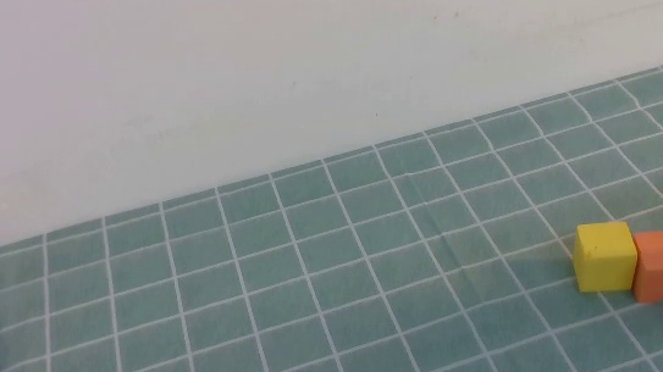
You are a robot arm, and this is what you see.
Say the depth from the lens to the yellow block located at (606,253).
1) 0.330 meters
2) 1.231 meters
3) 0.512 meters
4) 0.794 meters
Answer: 3
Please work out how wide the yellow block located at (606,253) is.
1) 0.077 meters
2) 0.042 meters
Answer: 2
